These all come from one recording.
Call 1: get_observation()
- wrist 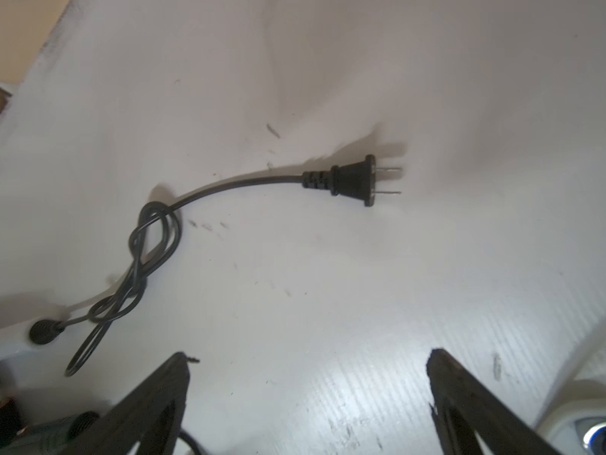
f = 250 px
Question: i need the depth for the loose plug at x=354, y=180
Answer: about 14.9 centimeters

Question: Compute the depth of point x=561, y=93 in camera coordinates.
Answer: about 12.5 centimeters

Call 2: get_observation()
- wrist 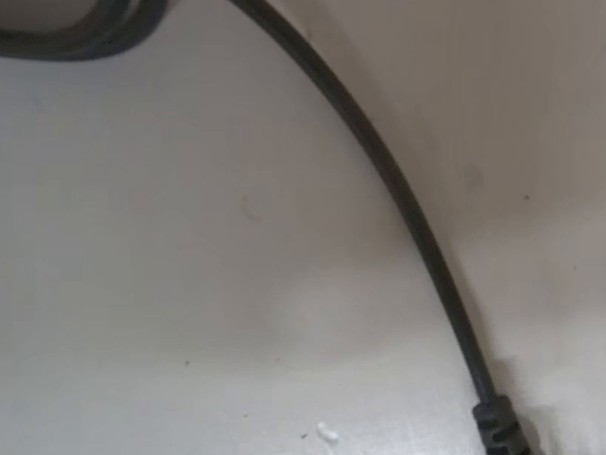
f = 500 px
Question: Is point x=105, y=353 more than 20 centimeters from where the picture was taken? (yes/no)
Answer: no

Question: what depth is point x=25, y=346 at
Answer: about 14.7 centimeters

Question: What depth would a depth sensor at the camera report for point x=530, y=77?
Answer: about 11.4 centimeters

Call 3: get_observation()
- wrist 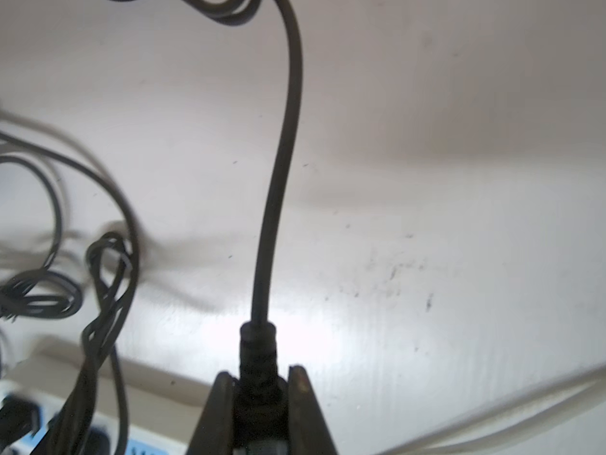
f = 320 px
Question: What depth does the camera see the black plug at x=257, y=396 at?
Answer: about 8.5 centimeters

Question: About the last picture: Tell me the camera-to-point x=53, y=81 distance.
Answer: about 17.1 centimeters

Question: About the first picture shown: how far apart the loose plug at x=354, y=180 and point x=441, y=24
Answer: about 9.1 centimeters

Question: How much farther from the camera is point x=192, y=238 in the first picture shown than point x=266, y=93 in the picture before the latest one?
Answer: 8.4 centimeters

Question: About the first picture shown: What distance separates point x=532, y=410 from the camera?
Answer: about 14.8 centimeters

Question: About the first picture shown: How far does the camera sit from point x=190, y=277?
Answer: about 22.0 centimeters

